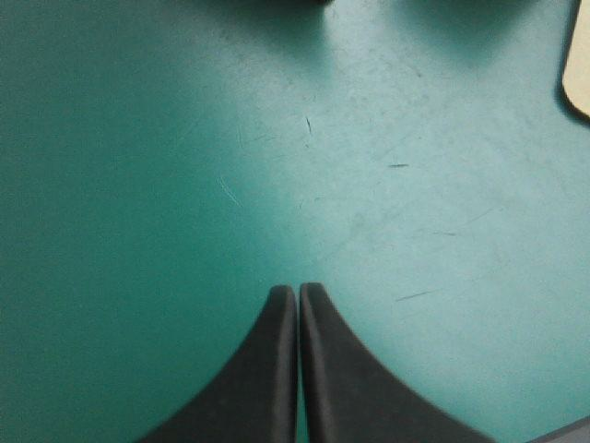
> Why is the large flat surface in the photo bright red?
The large flat surface is not red; it is teal-green.
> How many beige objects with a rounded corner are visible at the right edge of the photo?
One beige object
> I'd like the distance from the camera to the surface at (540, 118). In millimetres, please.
Approx. 214 mm.
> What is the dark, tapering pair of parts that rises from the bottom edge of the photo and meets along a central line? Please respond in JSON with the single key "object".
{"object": "gripper fingers"}
